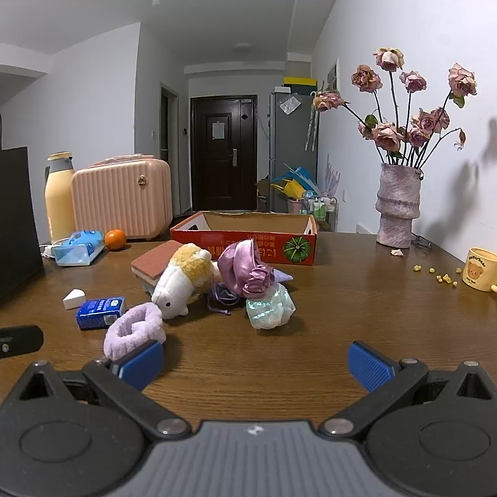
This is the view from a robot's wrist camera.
Query: Say the blue tissue pack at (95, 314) is blown leftward. Does it drift toward the edge or the middle of the image?
Result: The edge.
Query: If the purple satin scrunchie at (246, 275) started tipping sideways toward the blue tissue pack, which side of the purple satin scrunchie, right or left as the camera sees it, would need a brace?
Result: Left.
